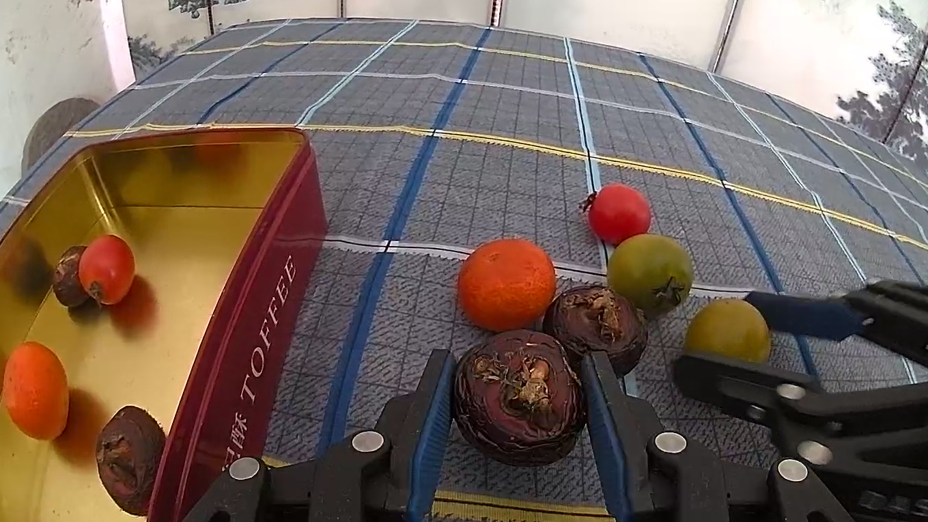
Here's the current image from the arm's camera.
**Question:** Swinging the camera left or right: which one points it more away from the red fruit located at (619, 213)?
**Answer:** Left.

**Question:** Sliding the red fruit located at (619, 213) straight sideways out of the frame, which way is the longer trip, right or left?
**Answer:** Left.

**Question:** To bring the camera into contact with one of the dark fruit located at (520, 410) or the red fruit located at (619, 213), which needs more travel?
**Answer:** The red fruit.

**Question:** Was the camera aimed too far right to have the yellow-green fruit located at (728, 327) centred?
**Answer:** No.

